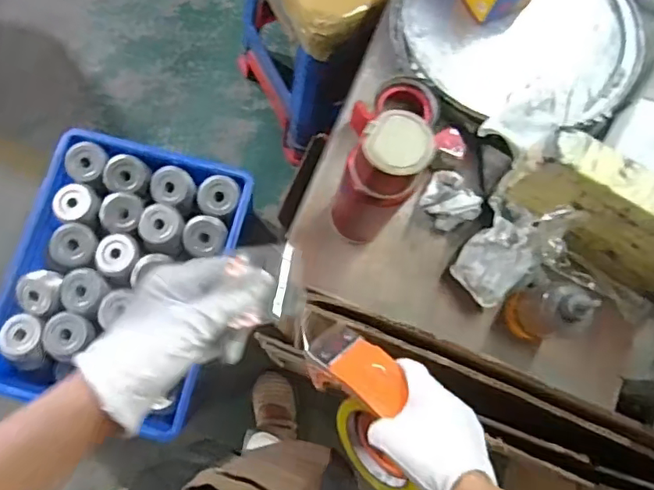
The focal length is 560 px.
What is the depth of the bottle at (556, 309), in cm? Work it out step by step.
Endpoints: (505, 327), (599, 299)
Real span ~ 10.9 cm
Span in pixels = sqrt((599 - 505)**2 + (327 - 299)**2) = 98 px
Distance = focal length * real span / span in pixels = 560 * 10.9 / 98 = 62.3 cm
